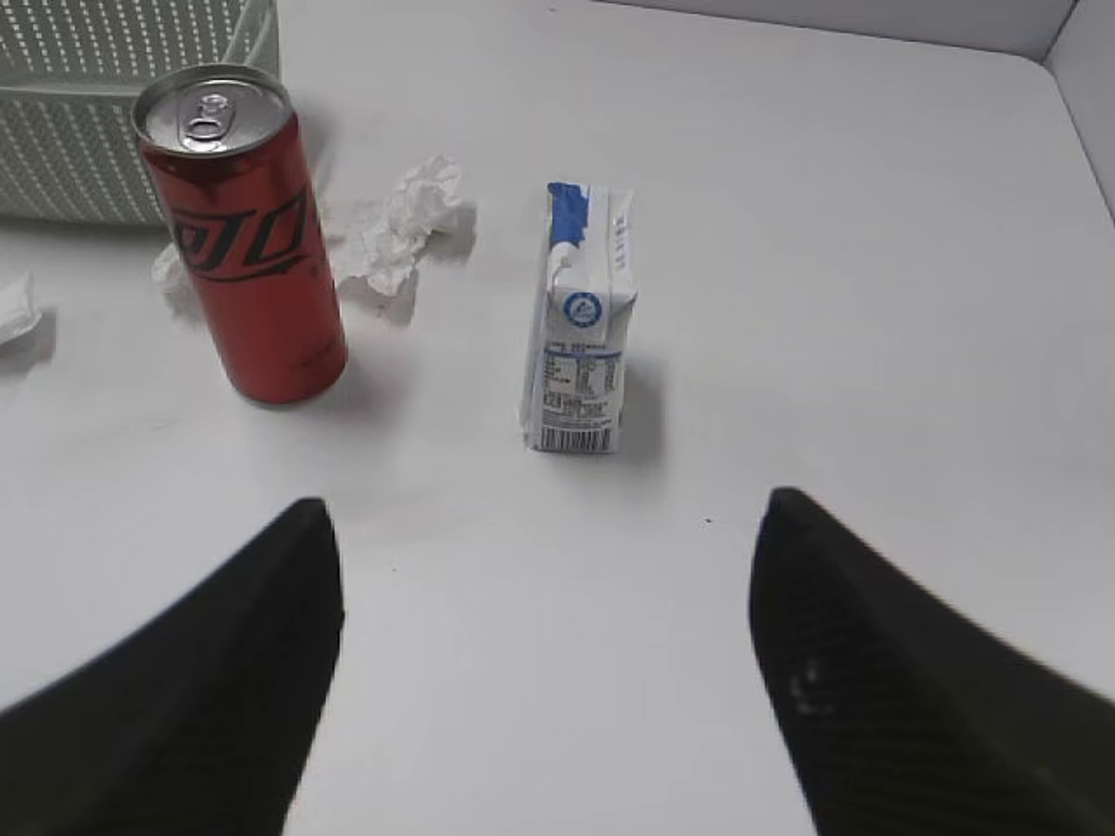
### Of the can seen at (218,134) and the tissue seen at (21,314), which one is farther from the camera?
Farther: the tissue

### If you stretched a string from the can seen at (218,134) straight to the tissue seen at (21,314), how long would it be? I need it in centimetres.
Best guess: 17.8 cm.

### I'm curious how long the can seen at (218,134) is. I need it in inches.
Approximately 5.7 in.

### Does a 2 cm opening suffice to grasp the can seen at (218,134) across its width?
No

